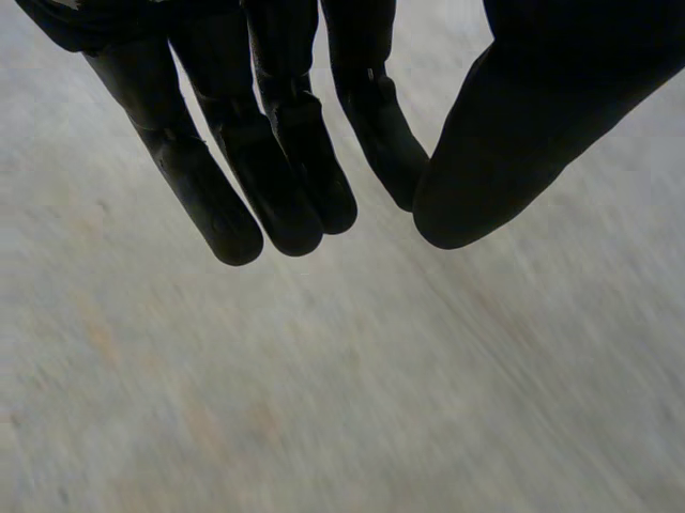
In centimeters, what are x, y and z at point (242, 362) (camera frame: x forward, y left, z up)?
(47.1, 11.3, -11.6)

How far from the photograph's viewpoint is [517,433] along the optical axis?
44.8cm

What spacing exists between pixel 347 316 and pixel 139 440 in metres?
0.26

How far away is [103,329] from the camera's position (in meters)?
0.48

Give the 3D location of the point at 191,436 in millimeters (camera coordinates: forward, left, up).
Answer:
(444, 162, -188)

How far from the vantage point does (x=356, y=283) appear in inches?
19.73

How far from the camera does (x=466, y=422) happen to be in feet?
1.48

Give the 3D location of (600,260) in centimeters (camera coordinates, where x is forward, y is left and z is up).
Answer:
(51.6, -31.9, 0.0)

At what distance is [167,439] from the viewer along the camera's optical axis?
1.454 feet

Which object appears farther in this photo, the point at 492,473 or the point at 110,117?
the point at 110,117

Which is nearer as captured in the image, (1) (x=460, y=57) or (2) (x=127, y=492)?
(2) (x=127, y=492)

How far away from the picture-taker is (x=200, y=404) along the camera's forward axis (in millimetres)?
456

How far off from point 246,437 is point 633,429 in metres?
0.42

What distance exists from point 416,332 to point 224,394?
226mm

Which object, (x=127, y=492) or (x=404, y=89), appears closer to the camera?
(x=127, y=492)

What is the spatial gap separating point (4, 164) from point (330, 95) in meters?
0.44

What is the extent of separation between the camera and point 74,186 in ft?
1.77

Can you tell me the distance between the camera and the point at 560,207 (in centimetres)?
53.8

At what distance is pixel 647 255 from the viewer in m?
0.52

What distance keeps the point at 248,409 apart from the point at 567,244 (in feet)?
1.41

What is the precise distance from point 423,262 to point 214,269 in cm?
25.3
